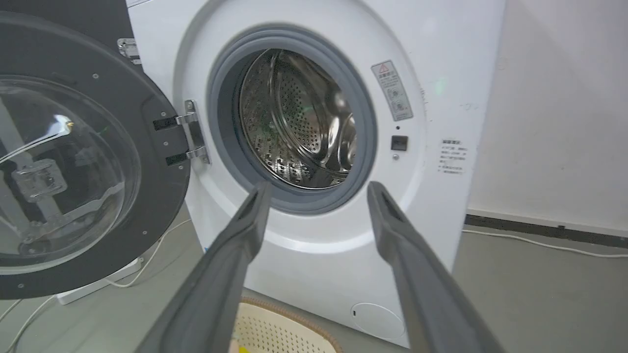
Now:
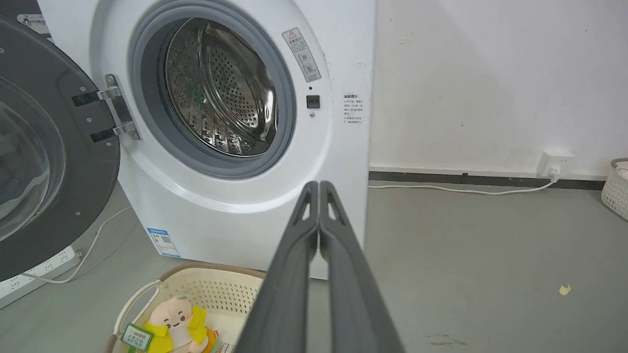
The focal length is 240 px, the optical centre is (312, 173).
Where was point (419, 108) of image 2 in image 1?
[508, 143]
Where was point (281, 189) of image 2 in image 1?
[350, 231]
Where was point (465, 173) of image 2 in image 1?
[561, 226]
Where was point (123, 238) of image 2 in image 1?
[181, 248]
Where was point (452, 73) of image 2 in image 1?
[554, 106]
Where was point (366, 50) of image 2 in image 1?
[481, 88]
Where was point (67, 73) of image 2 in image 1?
[151, 98]
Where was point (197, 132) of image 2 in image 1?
[261, 155]
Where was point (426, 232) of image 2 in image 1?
[510, 295]
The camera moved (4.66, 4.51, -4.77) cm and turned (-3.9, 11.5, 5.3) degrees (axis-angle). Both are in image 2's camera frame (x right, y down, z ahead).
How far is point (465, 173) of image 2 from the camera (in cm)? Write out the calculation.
Same point in image 1: (561, 226)
Lens distortion: too large to triangulate
Estimated depth ≈ 92.5 cm
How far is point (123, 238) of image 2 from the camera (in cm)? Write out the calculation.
Same point in image 1: (181, 248)
Lens distortion: small
Without the rotation = (181, 248) rotated by (3.9, -11.5, -5.3) degrees = (122, 255)
Disparity in y = 255 - 238 = 17 px
Pixels from centre = 255 - 173 = 82 px
Depth = (focal length × move down - pixels from centre × move ahead) / disparity = (240 × 4.51 - 82 × (-4.77)) / 17 = (1082.4 - (-391.14)) / 17 = 1473.54 / 17 = 86.7 cm
